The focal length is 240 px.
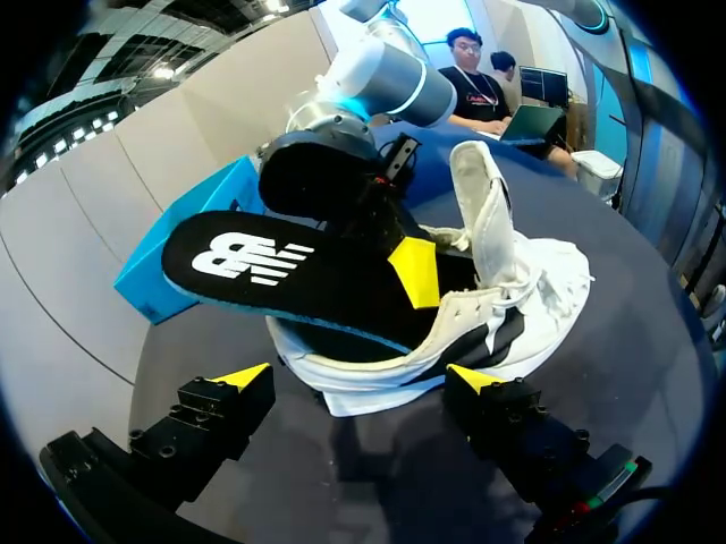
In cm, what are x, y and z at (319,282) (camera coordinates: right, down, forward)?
(-2.0, 0.2, 11.5)

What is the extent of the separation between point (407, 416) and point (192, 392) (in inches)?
6.64

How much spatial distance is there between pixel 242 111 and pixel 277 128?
422 millimetres

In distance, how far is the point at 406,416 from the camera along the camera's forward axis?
6.89 inches

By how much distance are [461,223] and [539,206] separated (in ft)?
0.47

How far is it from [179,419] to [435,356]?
12.1 centimetres

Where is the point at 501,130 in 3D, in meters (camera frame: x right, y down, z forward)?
(0.708, -0.735, 0.878)

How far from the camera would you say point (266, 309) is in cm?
9.6

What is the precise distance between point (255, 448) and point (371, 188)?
0.26 meters

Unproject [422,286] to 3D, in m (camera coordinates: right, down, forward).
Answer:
(0.034, 0.005, 0.130)

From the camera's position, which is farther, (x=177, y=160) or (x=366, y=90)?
(x=177, y=160)

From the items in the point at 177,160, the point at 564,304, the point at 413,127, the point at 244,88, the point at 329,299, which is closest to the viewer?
the point at 329,299

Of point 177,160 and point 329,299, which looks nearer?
point 329,299

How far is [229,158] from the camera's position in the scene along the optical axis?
2013 millimetres

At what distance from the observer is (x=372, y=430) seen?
175mm

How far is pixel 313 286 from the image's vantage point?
0.11m

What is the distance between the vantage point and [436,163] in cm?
46.0

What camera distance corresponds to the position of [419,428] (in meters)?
0.16

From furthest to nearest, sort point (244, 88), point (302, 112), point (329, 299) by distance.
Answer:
point (244, 88) → point (302, 112) → point (329, 299)

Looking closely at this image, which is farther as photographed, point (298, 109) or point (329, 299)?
point (298, 109)

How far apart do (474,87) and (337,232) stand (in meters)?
1.41

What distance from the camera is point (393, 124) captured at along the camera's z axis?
80.5 cm

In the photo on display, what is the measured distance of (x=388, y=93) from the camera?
0.667 ft
